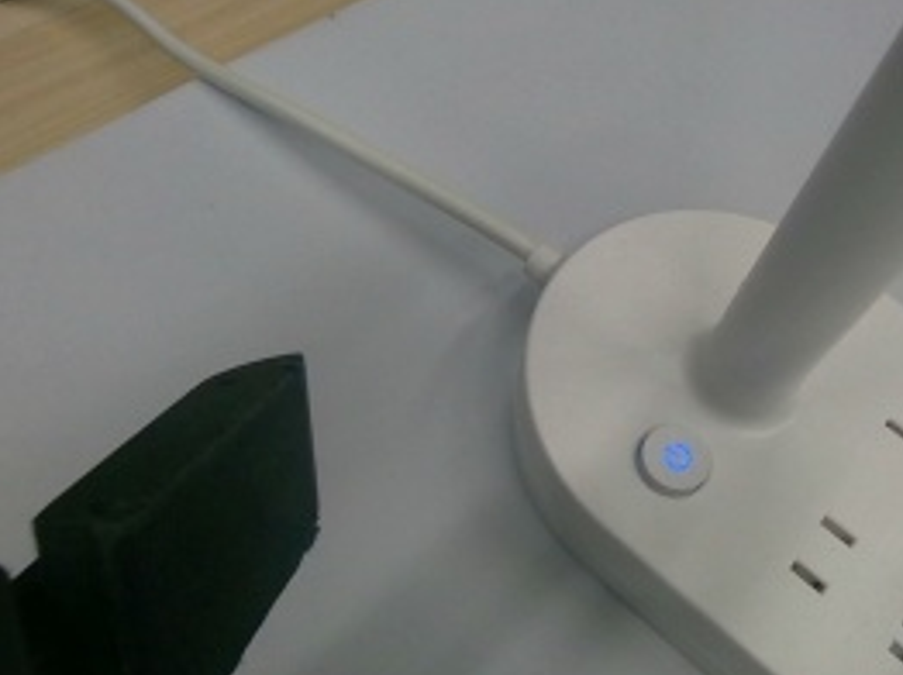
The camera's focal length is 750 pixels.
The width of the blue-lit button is 15mm.
